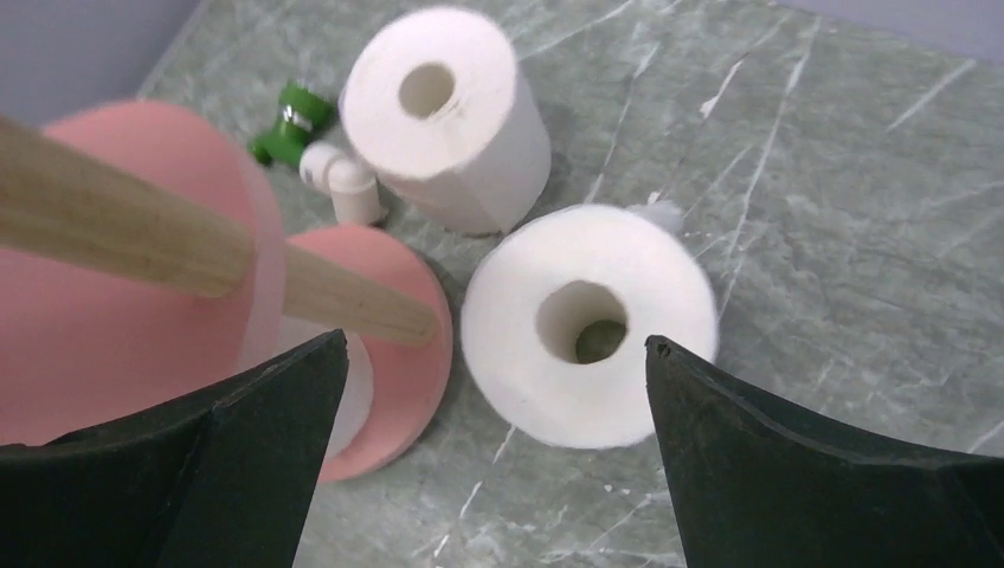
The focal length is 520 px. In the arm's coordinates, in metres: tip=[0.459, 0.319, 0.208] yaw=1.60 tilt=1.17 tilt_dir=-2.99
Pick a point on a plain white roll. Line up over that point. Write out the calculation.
Plain white roll: at (591, 266)
Where the gripper would land: (551, 374)
Offset right in the picture: about 0.019 m
Offset up in the picture: about 0.047 m
Picture right, in the arm's axes = (cos(yaw), sin(yaw)) = (cos(1.60), sin(1.60)) = (-0.029, 1.000)
Picture up, in the arm's axes = (-sin(yaw), cos(yaw)) = (-1.000, -0.029)
Move = offset right * picture right + offset up * picture up = 0.019 * (-0.029, 1.000) + 0.047 * (-1.000, -0.029) = (-0.048, 0.018) m
Target = tip + move = (0.459, 0.319) + (-0.048, 0.018) = (0.411, 0.337) m
Length of the move = sqrt((-0.048)^2 + 0.018^2) = 0.051 m
Already lined up (within 0.02 m)? 0.051 >= 0.02, so no
